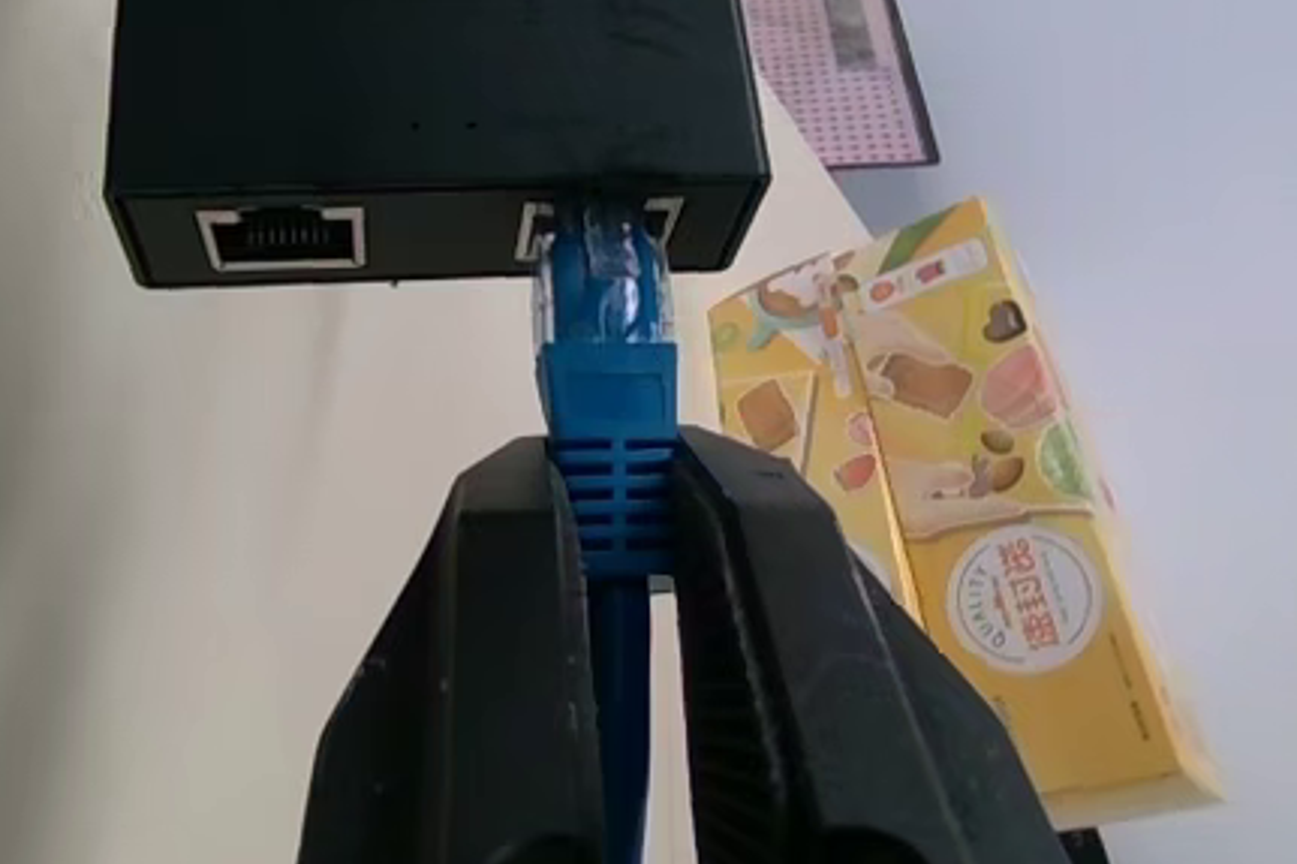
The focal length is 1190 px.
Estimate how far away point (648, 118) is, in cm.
10.8
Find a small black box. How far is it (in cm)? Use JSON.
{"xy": [341, 109], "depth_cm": 10.9}
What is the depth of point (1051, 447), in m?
0.388
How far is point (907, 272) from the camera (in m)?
0.452
